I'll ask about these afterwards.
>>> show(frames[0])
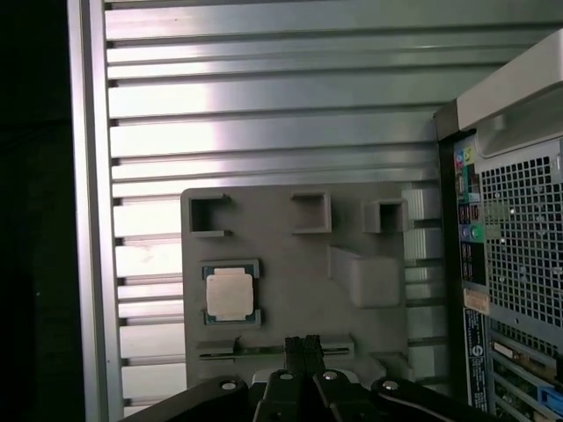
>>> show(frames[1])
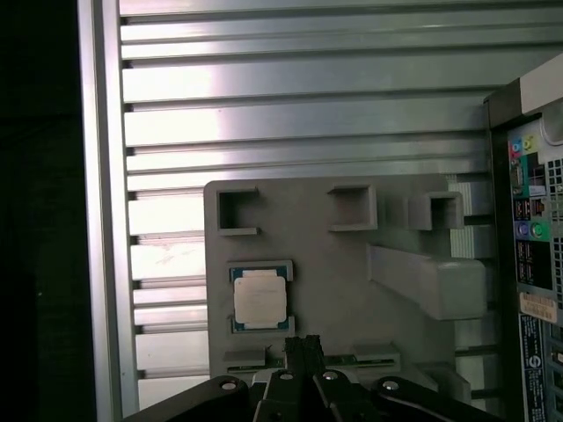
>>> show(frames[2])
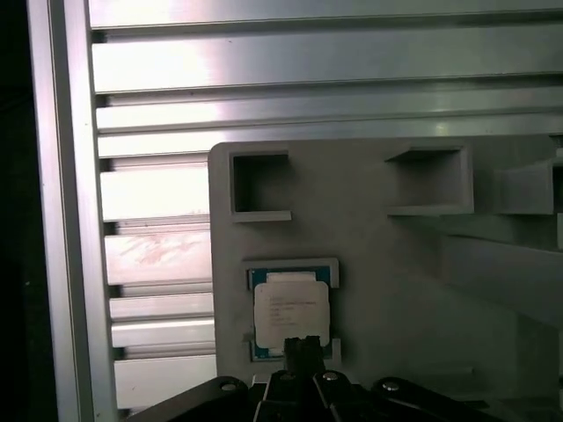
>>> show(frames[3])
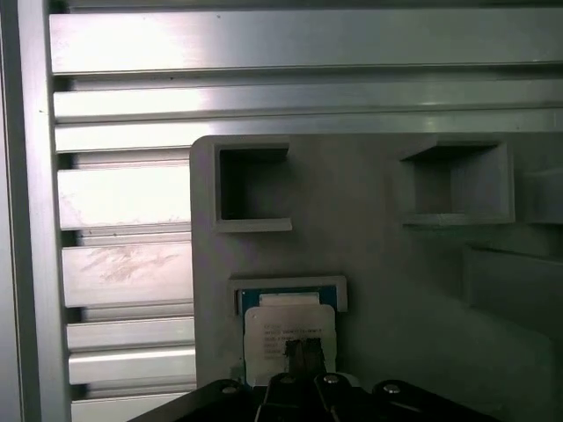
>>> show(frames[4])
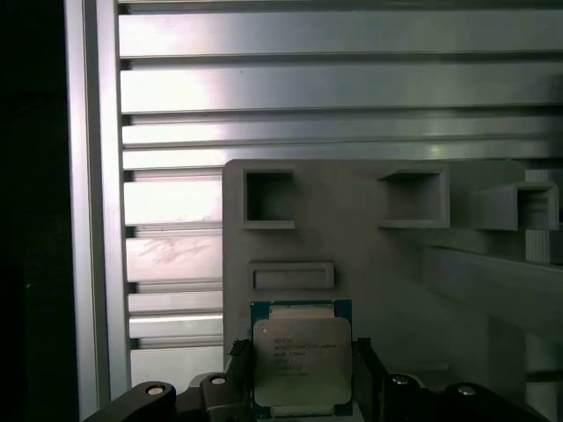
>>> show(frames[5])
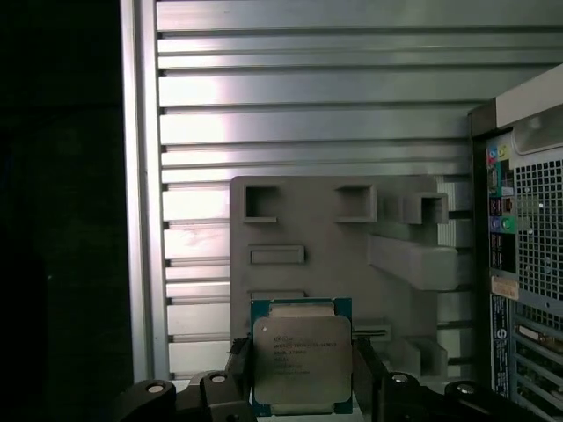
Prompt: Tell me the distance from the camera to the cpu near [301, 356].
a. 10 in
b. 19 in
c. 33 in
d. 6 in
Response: d. 6 in

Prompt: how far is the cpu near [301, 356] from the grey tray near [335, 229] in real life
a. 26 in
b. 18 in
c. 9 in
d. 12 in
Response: c. 9 in

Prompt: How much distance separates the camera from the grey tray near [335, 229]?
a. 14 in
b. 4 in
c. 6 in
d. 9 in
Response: a. 14 in

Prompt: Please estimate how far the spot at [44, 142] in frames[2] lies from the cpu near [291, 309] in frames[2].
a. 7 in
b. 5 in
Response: a. 7 in

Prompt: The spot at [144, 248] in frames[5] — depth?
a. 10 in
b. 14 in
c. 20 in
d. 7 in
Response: b. 14 in

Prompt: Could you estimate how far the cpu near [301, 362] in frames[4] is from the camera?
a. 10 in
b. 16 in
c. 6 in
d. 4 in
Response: c. 6 in

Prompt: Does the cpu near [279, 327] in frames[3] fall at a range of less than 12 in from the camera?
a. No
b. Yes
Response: b. Yes

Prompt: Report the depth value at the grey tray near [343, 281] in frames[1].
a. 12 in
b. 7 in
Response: a. 12 in

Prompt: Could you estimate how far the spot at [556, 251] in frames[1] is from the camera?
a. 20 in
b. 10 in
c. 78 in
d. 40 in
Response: b. 10 in

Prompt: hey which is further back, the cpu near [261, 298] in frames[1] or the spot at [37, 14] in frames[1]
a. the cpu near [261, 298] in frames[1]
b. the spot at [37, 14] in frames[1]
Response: b. the spot at [37, 14] in frames[1]

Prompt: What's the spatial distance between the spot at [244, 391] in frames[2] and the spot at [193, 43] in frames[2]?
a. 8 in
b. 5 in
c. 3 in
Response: a. 8 in

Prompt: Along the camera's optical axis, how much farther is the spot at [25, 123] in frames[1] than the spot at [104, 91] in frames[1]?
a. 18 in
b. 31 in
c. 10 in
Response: b. 31 in

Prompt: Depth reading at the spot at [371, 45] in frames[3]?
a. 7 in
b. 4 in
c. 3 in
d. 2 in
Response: a. 7 in

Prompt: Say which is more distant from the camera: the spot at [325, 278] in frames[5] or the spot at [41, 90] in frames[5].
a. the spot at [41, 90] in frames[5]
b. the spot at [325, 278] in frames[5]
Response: a. the spot at [41, 90] in frames[5]

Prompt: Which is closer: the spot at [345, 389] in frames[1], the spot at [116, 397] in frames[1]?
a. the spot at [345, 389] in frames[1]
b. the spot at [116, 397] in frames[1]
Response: a. the spot at [345, 389] in frames[1]

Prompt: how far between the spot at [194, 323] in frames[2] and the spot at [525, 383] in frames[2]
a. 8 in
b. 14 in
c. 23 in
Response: a. 8 in

